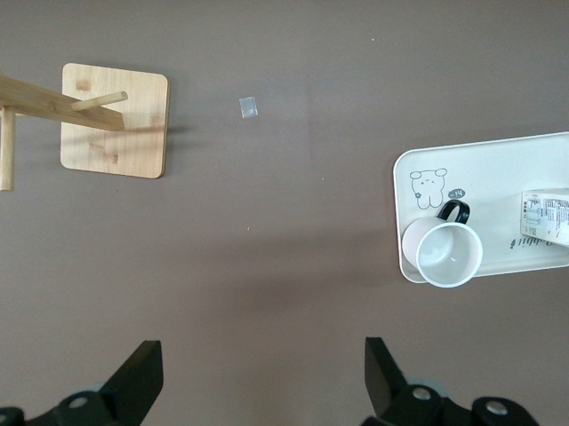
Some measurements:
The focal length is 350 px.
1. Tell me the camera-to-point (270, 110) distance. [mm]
Approximately 538 mm
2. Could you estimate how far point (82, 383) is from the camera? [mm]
Approximately 601 mm
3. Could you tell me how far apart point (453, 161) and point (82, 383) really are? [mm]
Approximately 738 mm
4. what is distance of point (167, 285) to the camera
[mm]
Approximately 578 mm
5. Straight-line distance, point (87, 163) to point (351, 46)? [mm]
Approximately 452 mm
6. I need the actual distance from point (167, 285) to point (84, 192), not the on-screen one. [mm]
Approximately 202 mm
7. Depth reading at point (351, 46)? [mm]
Approximately 525 mm
